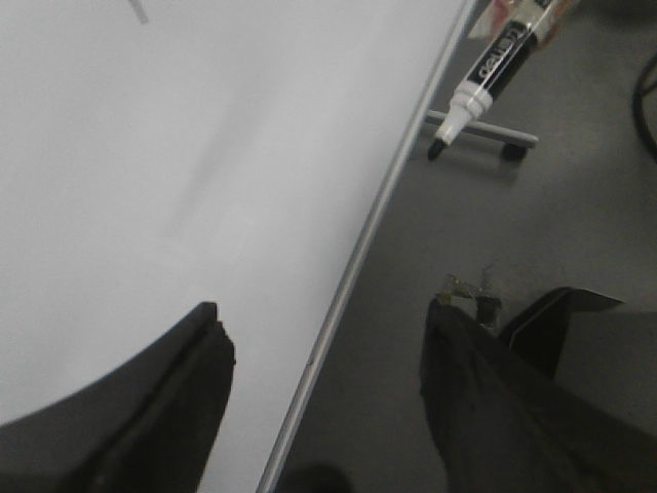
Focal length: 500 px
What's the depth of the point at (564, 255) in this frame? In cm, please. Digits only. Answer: 114.6
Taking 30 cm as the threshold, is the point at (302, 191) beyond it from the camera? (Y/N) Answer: Y
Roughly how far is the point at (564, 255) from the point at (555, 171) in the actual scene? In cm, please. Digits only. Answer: 21.6
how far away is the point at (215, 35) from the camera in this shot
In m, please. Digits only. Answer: 0.348
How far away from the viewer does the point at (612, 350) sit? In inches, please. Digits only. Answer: 28.5
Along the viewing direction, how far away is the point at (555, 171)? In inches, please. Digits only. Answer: 48.4
